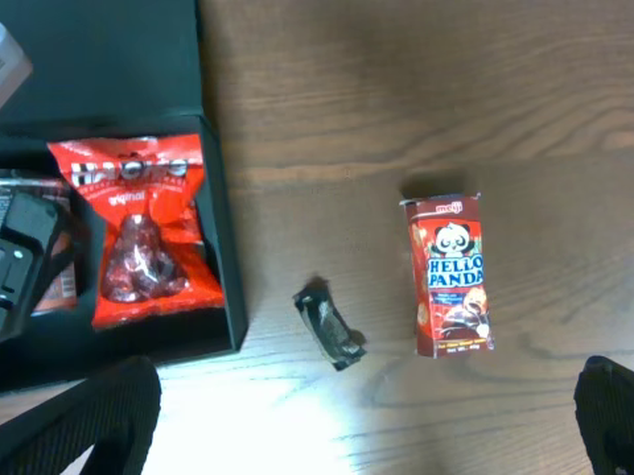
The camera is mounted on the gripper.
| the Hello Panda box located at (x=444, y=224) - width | 6.0 centimetres |
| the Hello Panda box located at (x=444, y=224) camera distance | 37.7 centimetres |
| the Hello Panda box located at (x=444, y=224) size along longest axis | 13.9 centimetres |
